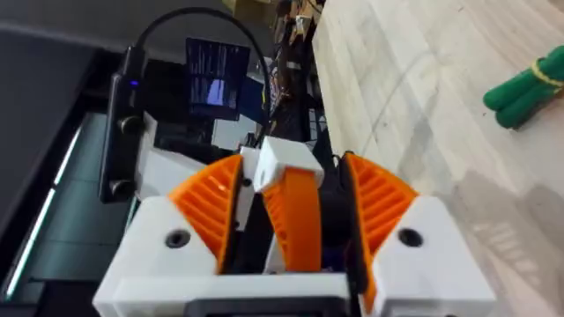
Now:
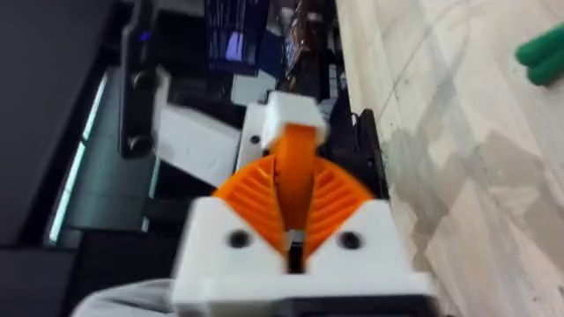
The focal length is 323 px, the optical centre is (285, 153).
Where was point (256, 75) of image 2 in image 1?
[236, 119]
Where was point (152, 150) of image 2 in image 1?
[134, 192]
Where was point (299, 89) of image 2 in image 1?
[281, 132]
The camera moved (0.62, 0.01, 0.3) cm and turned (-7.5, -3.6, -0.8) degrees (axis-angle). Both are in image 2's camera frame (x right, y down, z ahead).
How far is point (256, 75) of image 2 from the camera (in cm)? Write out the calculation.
Match in image 1: (236, 119)
Lens distortion: small
Without the rotation = (236, 119) rotated by (7.5, 3.6, 0.8) degrees = (257, 75)
Parallax in x = 257 - 256 = 1 px, too small to triangulate
Depth: about 123.0 cm
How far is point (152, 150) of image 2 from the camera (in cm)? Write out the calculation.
Match in image 1: (134, 192)
Lens distortion: small
Without the rotation = (134, 192) rotated by (7.5, 3.6, 0.8) degrees = (159, 147)
Parallax in x = 159 - 152 = 7 px, too small to triangulate
Depth: about 23.4 cm
